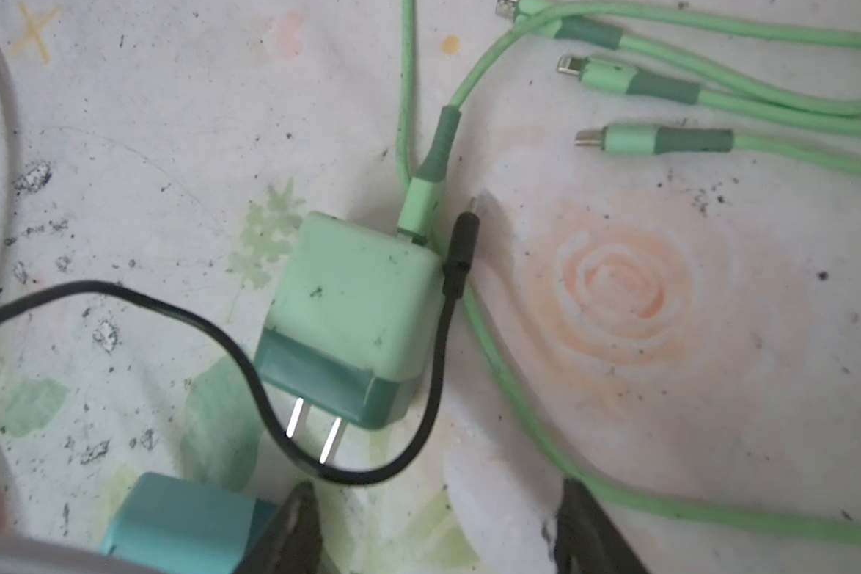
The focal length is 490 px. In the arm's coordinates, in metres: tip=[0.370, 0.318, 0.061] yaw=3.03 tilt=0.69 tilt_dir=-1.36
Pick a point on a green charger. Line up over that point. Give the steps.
Green charger: pixel (356, 325)
Where the gripper would land: (473, 449)
Offset right in the picture: about -0.026 m
Offset up in the picture: about 0.032 m
Picture right, in the arm's axes = (cos(yaw), sin(yaw)) = (cos(3.03), sin(3.03)) = (-0.994, 0.111)
Picture up, in the arm's axes = (-sin(yaw), cos(yaw)) = (-0.111, -0.994)
Move = offset right * picture right + offset up * picture up = -0.026 * (-0.994, 0.111) + 0.032 * (-0.111, -0.994) = (0.022, -0.035) m
Target = tip + move = (0.370, 0.318) + (0.022, -0.035) = (0.392, 0.283) m
Length of the move = sqrt(0.022^2 + (-0.035)^2) = 0.041 m
Lined up already (within 0.02 m)? 0.041 >= 0.02, so no
